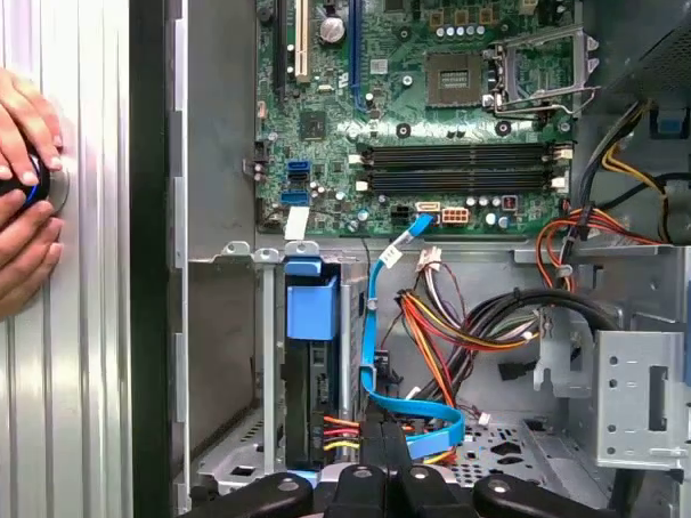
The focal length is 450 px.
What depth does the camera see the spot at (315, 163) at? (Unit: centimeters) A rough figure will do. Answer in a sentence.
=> From the lens, the spot at (315, 163) is about 36 centimeters away.
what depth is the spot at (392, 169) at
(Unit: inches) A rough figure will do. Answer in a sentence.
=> The spot at (392, 169) sits 14 inches from the camera.
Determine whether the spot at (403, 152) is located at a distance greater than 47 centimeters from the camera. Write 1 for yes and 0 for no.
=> 0
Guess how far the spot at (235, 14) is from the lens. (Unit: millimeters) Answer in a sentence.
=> The z-distance from the camera to the spot at (235, 14) is 343 millimeters.
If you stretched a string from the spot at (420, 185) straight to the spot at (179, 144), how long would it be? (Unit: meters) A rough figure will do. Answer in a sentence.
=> The straight-line distance between the spot at (420, 185) and the spot at (179, 144) is 0.18 meters.
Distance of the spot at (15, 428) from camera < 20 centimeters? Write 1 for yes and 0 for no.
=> 0
